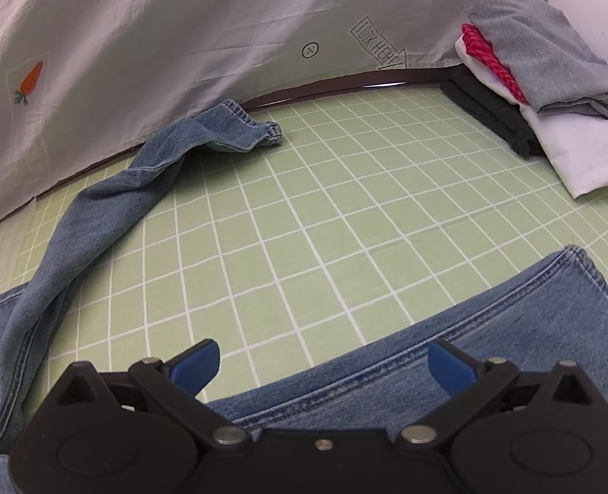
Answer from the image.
Give a pixel on the hanging white sheet, and its distance along the optical axis in cm.
=> (168, 38), 33.8 cm
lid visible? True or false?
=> False
